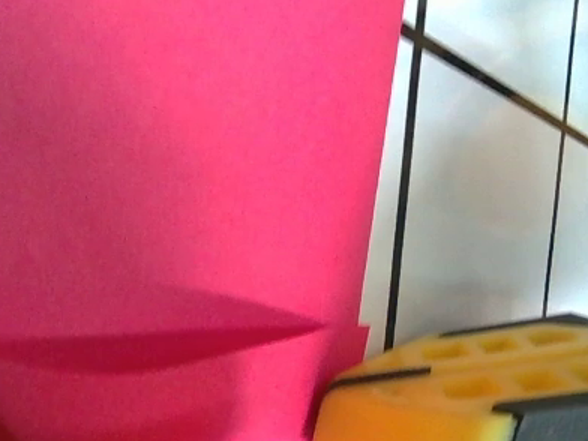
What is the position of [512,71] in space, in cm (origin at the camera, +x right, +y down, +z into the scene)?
(6.7, -4.5, 18.5)

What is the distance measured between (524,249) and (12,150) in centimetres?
16.7

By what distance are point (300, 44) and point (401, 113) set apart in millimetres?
36

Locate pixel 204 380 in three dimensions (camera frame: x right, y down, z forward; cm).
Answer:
(-1.6, 2.8, 10.2)

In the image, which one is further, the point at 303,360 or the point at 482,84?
the point at 482,84

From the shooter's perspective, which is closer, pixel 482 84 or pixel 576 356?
pixel 576 356

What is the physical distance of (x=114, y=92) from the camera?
0.289 ft

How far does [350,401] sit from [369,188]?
0.047 m

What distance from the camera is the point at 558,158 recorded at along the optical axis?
0.713 feet

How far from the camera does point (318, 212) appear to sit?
12.2 cm

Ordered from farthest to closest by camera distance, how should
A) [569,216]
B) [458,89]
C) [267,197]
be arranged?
[569,216]
[458,89]
[267,197]

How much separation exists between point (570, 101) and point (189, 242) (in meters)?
0.178

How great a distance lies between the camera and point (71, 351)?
0.084 m

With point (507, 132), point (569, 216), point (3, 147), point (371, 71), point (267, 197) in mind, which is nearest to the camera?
point (3, 147)

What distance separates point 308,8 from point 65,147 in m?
0.058

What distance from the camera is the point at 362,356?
13.5cm

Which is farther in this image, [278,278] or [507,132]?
[507,132]

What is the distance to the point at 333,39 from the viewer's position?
0.124 meters

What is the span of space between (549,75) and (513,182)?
0.147ft

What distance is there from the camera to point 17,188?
3.08 inches

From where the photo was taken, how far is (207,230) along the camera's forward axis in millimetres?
101

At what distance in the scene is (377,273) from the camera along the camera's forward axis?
13.8cm

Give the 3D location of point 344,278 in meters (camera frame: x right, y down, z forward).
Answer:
(0.011, 0.013, 0.129)
